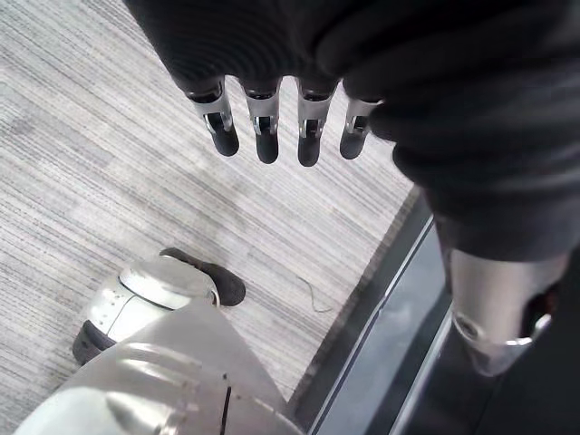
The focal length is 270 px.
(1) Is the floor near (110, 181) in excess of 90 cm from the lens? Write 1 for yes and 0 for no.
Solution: 0
